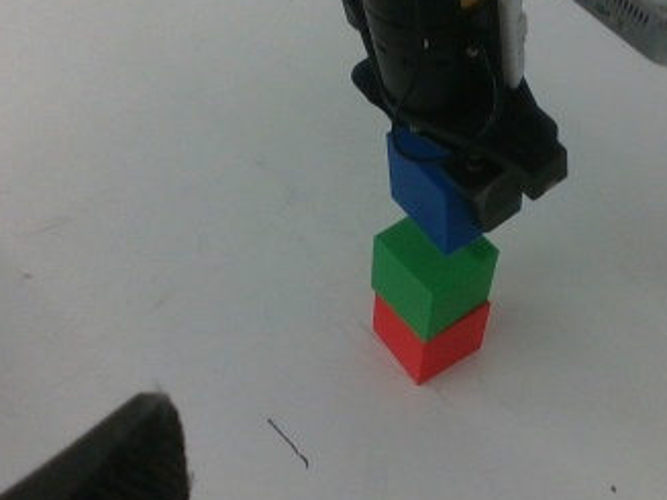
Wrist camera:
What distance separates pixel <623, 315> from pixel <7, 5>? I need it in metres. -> 0.525 meters
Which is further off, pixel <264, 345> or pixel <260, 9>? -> pixel <260, 9>
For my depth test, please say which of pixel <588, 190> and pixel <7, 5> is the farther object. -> pixel <7, 5>
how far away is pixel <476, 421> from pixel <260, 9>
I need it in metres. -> 0.384 meters
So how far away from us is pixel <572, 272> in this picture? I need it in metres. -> 0.607 meters
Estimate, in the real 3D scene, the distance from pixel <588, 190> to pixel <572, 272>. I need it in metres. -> 0.074 meters
